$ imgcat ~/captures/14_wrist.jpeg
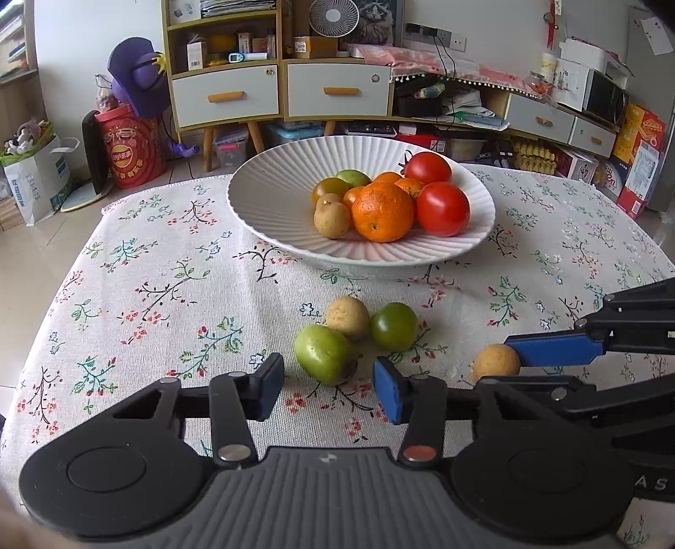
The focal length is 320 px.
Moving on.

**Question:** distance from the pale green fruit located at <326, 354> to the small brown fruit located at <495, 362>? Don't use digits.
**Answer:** eight centimetres

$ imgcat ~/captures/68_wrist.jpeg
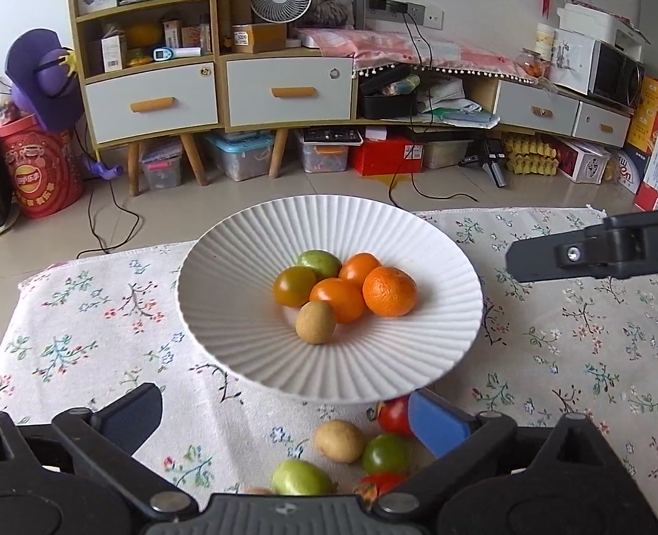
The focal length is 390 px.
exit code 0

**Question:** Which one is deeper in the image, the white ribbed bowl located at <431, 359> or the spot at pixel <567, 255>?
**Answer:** the white ribbed bowl located at <431, 359>

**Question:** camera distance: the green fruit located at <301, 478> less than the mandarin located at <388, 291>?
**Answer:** yes

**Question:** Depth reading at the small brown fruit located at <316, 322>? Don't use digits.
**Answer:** twenty-three centimetres

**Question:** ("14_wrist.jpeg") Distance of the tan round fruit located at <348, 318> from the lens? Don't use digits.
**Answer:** sixteen centimetres

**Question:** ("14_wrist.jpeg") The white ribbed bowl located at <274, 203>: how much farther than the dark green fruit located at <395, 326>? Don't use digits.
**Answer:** seven centimetres

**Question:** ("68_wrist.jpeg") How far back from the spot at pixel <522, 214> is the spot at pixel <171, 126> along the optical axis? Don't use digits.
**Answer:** fifty-two centimetres

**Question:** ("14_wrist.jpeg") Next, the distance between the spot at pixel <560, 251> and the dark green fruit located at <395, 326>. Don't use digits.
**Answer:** twenty-one centimetres

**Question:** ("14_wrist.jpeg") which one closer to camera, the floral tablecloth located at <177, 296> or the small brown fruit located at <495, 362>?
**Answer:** the small brown fruit

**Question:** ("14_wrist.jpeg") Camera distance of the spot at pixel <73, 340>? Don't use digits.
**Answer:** sixteen centimetres

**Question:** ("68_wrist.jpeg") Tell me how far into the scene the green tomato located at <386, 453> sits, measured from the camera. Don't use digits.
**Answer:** eighteen centimetres

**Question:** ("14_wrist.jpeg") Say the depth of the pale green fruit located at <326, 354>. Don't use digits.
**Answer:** fourteen centimetres

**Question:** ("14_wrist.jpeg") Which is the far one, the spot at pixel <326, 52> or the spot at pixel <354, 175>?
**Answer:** the spot at pixel <326, 52>

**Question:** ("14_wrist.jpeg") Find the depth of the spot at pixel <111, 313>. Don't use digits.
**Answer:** eighteen centimetres

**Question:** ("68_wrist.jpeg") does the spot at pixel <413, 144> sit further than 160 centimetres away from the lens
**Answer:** no

